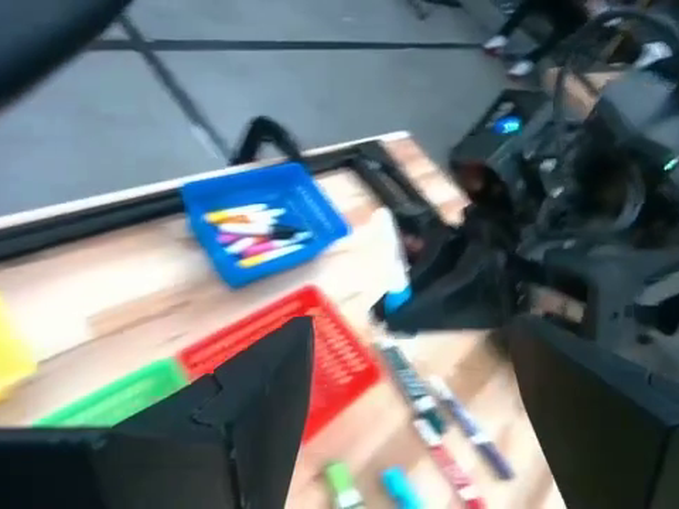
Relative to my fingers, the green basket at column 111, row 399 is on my left.
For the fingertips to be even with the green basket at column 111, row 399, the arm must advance 17 centimetres.
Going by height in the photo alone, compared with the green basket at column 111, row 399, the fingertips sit higher.
